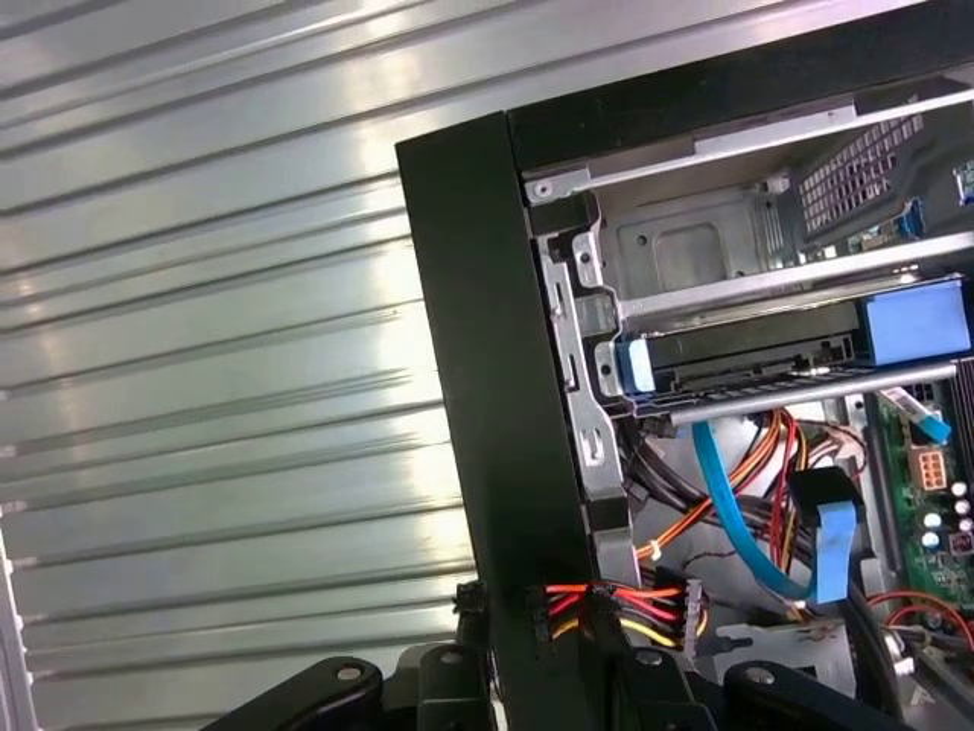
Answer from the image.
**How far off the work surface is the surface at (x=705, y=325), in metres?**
0.159

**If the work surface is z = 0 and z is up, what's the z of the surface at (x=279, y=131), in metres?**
0.000

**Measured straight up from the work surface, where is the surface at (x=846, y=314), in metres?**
0.158

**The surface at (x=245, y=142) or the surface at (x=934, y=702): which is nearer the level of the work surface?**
surface at (x=245, y=142)

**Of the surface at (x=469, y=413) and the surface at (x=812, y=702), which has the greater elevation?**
surface at (x=812, y=702)

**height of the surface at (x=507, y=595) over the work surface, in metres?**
0.179

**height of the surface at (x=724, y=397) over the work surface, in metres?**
0.150

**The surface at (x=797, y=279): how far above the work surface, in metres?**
0.159

